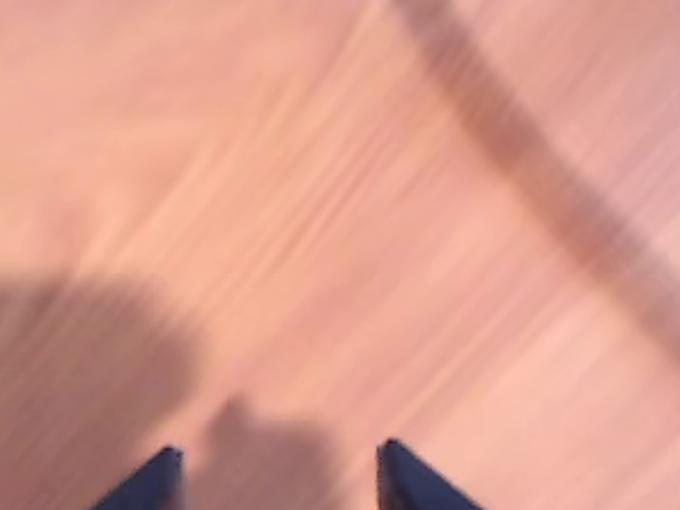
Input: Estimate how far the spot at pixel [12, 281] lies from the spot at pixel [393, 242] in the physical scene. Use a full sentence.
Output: The segment joining the spot at pixel [393, 242] and the spot at pixel [12, 281] has a length of 11.0 cm.
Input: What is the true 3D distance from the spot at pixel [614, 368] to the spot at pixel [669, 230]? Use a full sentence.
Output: distance from the spot at pixel [614, 368] to the spot at pixel [669, 230] is roughly 5.4 cm
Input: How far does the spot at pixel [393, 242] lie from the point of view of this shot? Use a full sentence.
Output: The camera is separated from the spot at pixel [393, 242] by 30.8 cm.
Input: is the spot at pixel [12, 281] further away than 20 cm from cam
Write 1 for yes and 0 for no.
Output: 1
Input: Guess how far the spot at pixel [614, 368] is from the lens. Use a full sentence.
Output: The estimated depth of the spot at pixel [614, 368] from the camera is 30.8 cm.
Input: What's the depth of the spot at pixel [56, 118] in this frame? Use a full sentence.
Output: The range from the camera to the spot at pixel [56, 118] is 29.9 cm.
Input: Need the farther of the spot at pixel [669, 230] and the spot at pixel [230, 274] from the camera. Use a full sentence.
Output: Of the pair the spot at pixel [669, 230] and the spot at pixel [230, 274], the one farther out is the spot at pixel [669, 230].
